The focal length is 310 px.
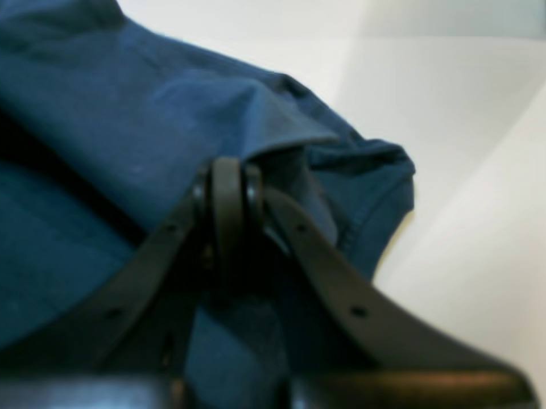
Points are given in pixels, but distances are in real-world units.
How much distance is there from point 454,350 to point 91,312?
2.40 inches

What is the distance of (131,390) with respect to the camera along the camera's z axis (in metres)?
0.034

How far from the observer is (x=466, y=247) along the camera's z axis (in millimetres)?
217

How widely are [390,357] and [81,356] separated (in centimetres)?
4.6

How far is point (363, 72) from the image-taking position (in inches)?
9.23

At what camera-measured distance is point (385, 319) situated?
0.057 metres

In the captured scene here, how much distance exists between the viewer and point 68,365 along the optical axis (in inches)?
1.65

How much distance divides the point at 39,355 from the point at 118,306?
0.014 m

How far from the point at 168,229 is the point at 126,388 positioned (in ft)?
0.172

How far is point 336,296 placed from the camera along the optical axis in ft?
0.205

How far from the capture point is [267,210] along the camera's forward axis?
95 mm

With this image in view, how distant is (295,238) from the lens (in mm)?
80

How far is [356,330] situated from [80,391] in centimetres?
4.1

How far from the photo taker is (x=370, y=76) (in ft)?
0.770

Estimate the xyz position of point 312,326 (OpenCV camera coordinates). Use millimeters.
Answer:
(8, 26, 68)

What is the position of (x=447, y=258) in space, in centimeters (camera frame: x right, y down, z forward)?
(11.1, 3.4, 21.2)

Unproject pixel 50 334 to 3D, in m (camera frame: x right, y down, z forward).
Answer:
(-0.037, 0.021, 0.047)
